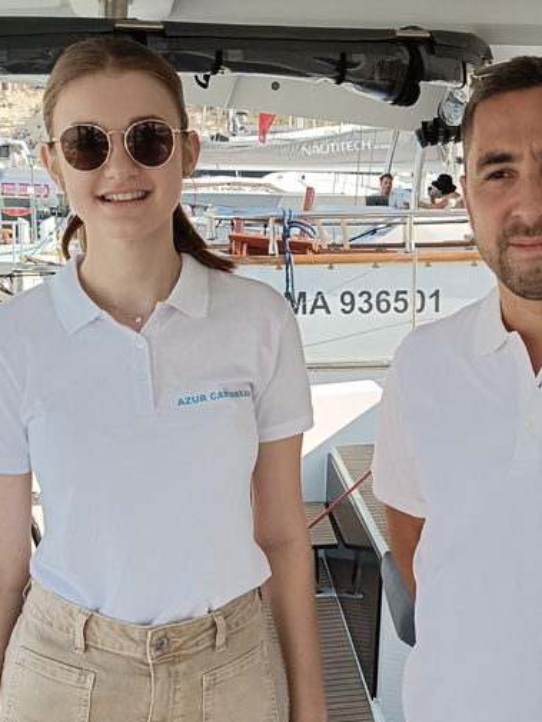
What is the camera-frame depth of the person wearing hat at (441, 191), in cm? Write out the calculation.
Opposite edges: (419, 204), (462, 204)
Real span across the line of sight ≈ 34.8 cm
Span in pixels = 462 − 419 = 43 px
Focal length ≈ 890 px
Depth = focal length × real span ÷ span in pixels = 890 × 34.8 ÷ 43 = 720.3 cm
